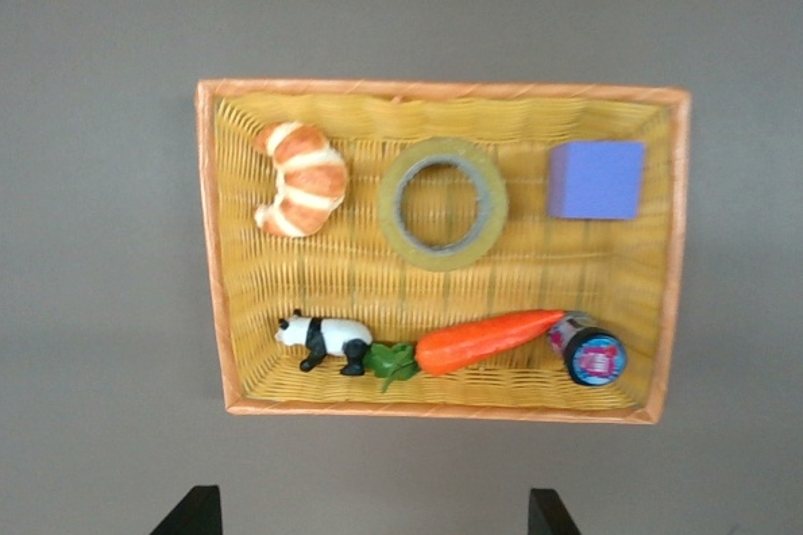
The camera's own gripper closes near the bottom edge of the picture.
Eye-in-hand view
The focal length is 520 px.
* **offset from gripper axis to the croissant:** 0.072 m left, then 0.167 m up
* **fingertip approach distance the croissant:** 0.287 m
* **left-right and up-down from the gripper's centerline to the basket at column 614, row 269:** 0.205 m right, then 0.082 m up
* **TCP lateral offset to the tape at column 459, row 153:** 0.052 m right
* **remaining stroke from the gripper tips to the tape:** 0.281 m
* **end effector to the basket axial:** 0.336 m
